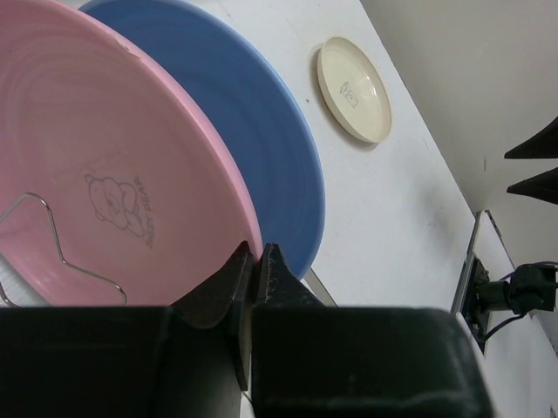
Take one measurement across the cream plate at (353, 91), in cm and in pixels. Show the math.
Actual size: about 19.7 cm
Opposite edges: (328, 40), (378, 141)
Size in pixels = sqrt((378 - 328)^2 + (141 - 40)^2) = 113 px
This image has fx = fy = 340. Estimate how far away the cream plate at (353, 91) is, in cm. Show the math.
Depth = focal length * actual size / size in pixels = 340 * 19.7 / 113 = 59.3 cm
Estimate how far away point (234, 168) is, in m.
0.126
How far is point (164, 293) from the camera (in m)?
0.190
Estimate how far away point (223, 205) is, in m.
0.139
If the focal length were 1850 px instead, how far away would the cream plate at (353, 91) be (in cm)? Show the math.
Depth = focal length * actual size / size in pixels = 1850 * 19.7 / 113 = 322.5 cm
